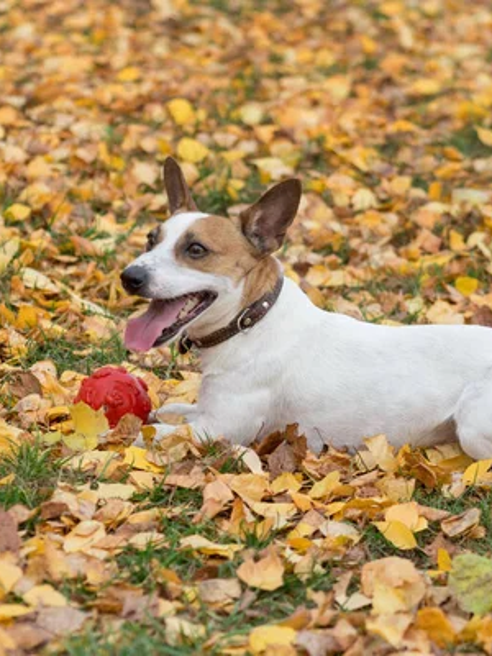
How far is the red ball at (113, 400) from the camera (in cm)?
455.9
